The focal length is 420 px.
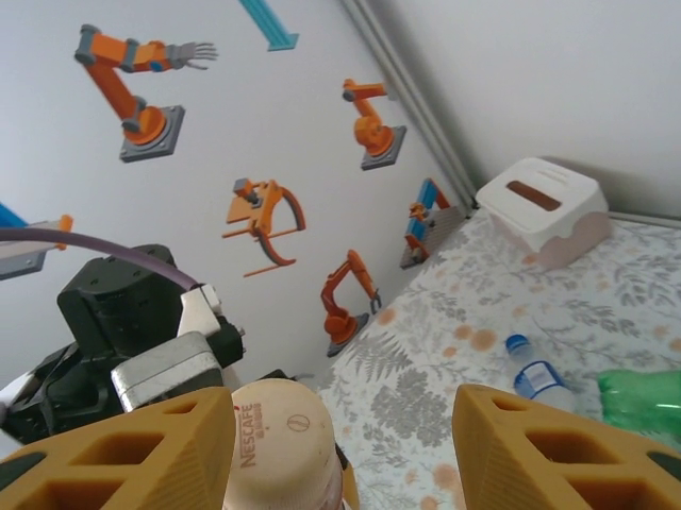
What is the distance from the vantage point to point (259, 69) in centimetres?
69.7

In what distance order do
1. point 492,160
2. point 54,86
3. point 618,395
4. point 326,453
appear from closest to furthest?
point 326,453 < point 618,395 < point 54,86 < point 492,160

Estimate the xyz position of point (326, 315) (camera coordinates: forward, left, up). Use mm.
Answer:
(864, 32, -125)

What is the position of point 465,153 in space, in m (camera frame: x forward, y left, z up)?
(0.902, -0.267, 0.217)

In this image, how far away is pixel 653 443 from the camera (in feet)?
0.218

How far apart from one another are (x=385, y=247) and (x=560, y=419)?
81.8cm

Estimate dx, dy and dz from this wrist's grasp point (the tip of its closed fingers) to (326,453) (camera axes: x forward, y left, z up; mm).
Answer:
(11, 4, -16)

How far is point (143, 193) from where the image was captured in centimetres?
66.5

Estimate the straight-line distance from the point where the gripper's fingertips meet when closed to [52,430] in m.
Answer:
0.264

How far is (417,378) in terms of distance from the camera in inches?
25.85

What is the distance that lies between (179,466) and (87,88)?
69.4 centimetres

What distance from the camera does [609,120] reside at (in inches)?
22.84

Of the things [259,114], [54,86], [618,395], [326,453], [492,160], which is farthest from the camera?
[492,160]

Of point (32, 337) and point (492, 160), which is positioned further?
point (492, 160)

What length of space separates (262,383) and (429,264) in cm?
75.3

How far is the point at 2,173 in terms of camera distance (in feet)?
1.913

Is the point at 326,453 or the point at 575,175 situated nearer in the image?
the point at 326,453

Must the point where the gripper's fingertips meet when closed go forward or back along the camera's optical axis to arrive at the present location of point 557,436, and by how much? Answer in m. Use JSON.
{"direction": "back", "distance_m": 0.022}

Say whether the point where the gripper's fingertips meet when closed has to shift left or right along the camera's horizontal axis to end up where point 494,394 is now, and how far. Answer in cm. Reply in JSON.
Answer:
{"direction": "right", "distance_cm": 3.0}

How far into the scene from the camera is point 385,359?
2.392ft

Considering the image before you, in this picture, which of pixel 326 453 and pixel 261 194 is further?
pixel 261 194

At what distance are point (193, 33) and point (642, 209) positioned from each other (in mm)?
757

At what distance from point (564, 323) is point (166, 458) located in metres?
0.609

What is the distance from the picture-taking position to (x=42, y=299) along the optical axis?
639mm

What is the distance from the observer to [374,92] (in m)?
0.793

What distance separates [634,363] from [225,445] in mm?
541

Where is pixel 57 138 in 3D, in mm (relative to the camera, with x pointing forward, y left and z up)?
(602, 411, 168)
